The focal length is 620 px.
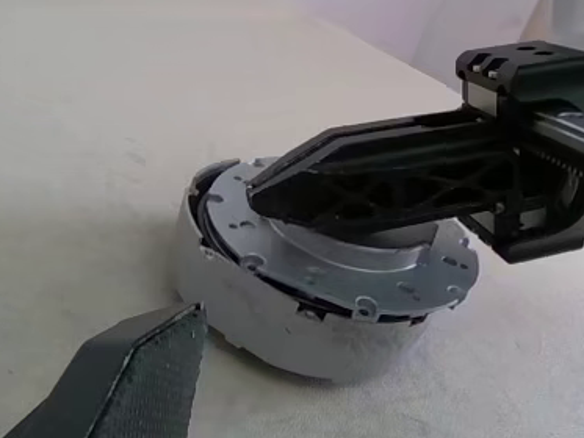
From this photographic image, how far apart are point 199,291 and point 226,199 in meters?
0.032

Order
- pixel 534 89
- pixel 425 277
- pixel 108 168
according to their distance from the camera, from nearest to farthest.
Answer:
pixel 534 89 < pixel 425 277 < pixel 108 168

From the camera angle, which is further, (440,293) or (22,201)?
(22,201)

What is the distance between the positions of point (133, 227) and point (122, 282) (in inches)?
1.34

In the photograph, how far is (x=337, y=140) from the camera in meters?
0.178

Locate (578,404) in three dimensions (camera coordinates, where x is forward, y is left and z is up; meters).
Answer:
(0.233, -0.116, -0.075)

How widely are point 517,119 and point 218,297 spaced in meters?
0.101

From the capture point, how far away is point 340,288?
17.9 cm

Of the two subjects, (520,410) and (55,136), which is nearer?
(520,410)

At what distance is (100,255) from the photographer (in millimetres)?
217

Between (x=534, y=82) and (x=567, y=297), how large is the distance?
191mm

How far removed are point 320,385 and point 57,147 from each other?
15.5 centimetres

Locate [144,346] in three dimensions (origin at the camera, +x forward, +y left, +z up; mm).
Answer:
(78, 18, -16)

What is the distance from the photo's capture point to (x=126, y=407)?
0.231 feet

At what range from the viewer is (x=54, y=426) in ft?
0.211

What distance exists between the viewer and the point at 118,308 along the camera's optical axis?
0.643ft

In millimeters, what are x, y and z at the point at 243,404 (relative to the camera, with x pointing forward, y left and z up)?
(179, 14, -55)

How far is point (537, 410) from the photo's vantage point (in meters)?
0.223

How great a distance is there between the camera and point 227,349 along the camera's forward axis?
19.8 cm

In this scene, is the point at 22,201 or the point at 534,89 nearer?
the point at 534,89

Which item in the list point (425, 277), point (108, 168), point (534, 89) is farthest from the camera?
point (108, 168)

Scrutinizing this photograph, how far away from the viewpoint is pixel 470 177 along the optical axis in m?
0.169
